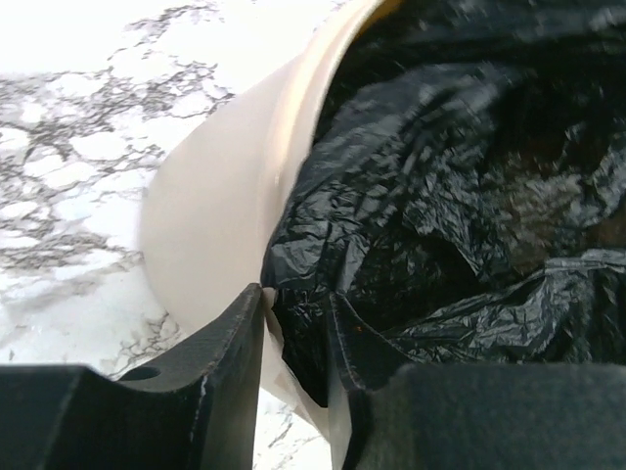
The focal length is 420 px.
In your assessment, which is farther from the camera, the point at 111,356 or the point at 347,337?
the point at 111,356

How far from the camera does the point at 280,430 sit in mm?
401

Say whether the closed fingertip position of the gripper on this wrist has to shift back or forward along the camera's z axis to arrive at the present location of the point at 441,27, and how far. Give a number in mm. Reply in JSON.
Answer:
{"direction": "forward", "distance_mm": 19}

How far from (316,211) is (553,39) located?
0.410 feet

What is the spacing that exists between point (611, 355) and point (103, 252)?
325 mm

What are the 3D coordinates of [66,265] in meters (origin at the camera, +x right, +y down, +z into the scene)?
(-0.182, 0.023, 0.311)

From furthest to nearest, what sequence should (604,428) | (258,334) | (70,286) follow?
(70,286)
(258,334)
(604,428)

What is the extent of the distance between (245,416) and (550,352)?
12.1 cm

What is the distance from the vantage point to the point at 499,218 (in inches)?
7.83

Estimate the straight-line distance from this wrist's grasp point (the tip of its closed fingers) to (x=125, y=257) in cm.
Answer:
23.5

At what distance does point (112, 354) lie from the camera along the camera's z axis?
32.3 centimetres

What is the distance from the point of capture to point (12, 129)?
30.0 cm

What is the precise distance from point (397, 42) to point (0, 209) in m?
0.28

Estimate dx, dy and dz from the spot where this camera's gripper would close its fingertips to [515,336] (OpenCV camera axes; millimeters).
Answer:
(83, 17, 8)

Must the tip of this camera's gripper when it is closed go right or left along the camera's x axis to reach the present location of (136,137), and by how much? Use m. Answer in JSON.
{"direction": "left", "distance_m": 0.139}

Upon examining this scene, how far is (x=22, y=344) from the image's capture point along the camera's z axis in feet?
0.95

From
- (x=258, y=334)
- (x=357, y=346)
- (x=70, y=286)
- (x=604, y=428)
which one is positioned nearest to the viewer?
(x=604, y=428)

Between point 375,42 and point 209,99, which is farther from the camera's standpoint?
point 209,99

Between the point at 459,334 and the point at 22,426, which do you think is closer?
the point at 22,426

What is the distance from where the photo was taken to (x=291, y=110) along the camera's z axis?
0.13 m

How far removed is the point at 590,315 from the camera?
16.1 cm

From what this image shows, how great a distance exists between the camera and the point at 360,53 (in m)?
0.17

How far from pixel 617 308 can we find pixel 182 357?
16.2cm

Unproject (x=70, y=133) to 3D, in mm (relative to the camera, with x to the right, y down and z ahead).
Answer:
(-184, -77, 322)

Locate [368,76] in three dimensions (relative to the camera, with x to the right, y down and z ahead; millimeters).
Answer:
(22, -63, 168)

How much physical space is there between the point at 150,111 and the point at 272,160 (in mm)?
270

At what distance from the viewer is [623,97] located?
7.30 inches
